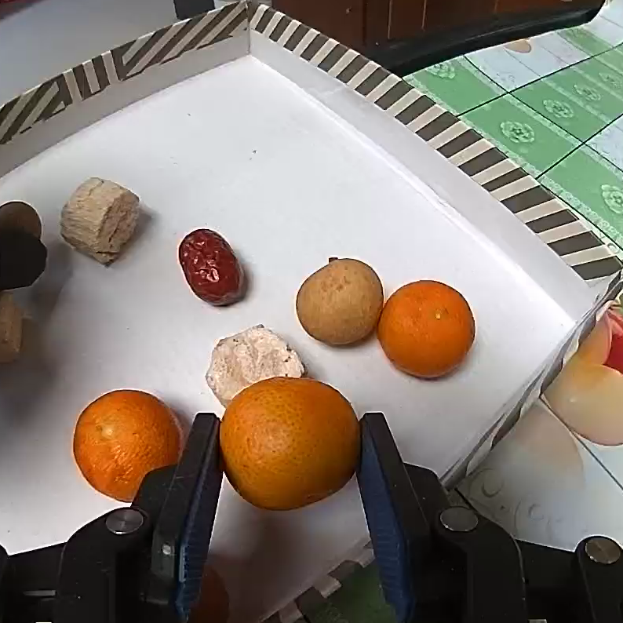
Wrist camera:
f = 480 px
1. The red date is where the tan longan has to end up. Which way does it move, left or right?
left
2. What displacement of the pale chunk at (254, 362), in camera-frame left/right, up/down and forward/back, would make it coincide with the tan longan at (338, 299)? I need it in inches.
right 1.0 in, then up 0.7 in, then forward 0.1 in
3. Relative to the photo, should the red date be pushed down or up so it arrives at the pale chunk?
down
